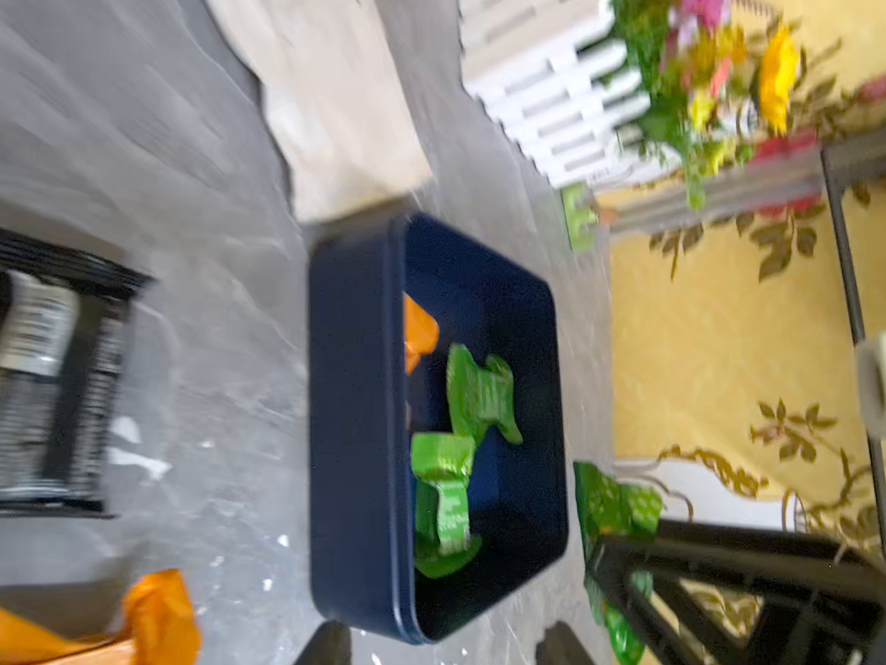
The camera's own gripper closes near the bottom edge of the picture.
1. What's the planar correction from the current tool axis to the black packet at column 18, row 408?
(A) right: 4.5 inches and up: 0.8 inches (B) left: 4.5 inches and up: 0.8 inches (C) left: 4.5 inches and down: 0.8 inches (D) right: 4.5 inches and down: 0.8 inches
B
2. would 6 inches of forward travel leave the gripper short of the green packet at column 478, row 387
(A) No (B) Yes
B
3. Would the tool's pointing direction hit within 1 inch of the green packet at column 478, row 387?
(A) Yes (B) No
B
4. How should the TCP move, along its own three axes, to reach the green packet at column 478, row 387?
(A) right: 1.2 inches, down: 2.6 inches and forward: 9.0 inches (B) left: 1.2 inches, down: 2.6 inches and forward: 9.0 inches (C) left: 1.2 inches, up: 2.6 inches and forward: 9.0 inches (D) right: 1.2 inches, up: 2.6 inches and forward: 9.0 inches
A
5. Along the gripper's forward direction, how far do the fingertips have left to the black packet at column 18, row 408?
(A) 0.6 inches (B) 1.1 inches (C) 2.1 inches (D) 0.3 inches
C
